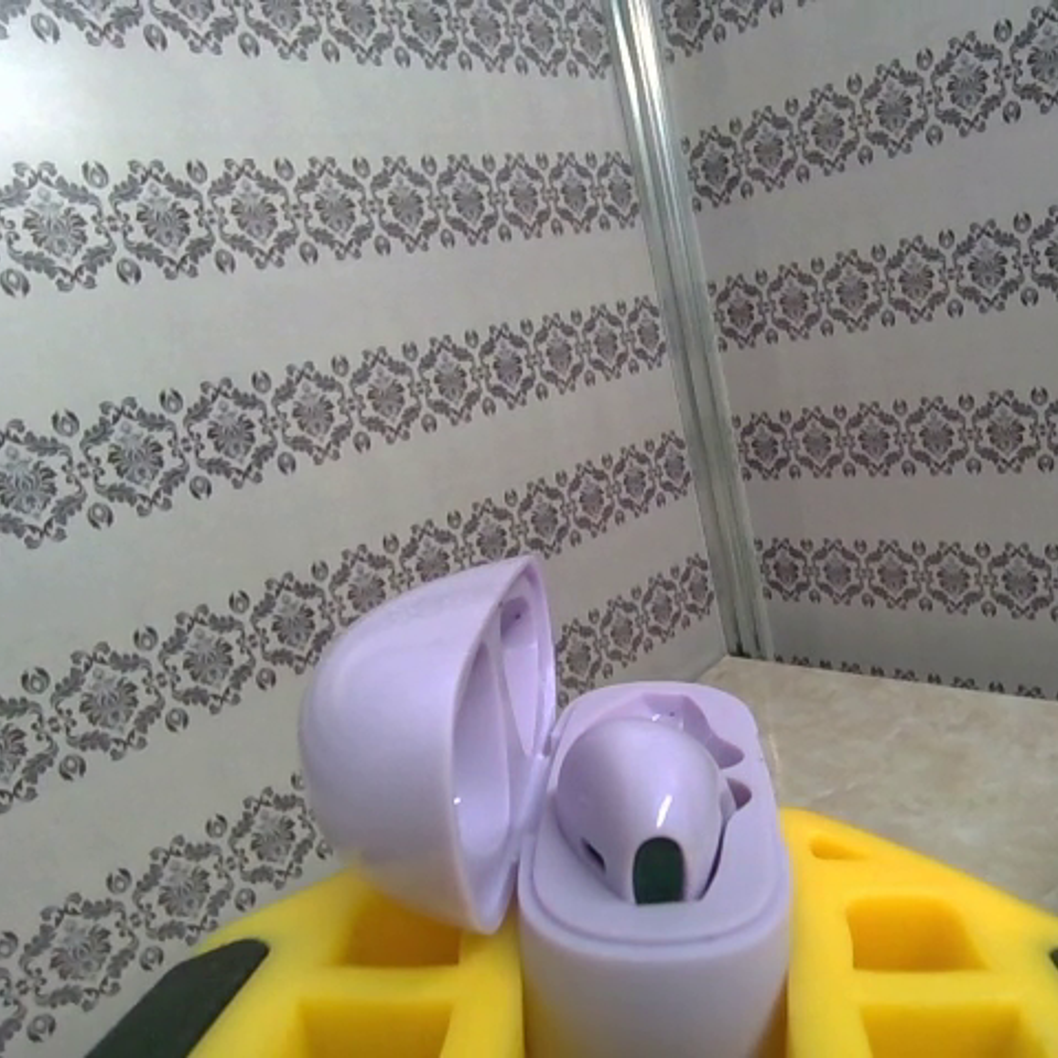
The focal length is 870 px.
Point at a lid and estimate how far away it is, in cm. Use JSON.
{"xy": [433, 699], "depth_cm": 6.2}
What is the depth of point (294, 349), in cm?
59.4
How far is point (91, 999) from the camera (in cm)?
50.6
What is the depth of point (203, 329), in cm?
54.9
